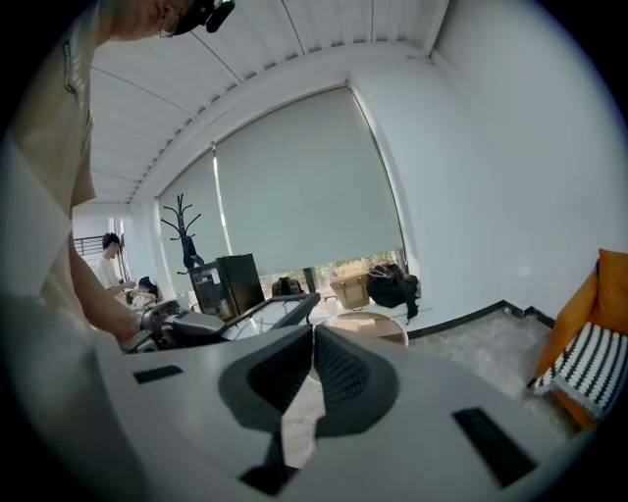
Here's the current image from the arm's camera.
I'm trying to figure out how much farther back point [214, 187] is than point [392, 315]. Any idea? [cm]
The gap is 45.3 cm.
I'm trying to figure out how much farther back point [333, 231] is than point [385, 275]. Any idea? [cm]
The gap is 20.3 cm.
I'm trying to figure out how much farther back point [247, 162] is than point [438, 277]. Any idea? [cm]
The gap is 42.8 cm.
please estimate depth for point [445, 320]
[cm]
I'd say 95.0 cm.
Work out how far point [385, 275] is from point [438, 277]. [cm]
~42.0 cm
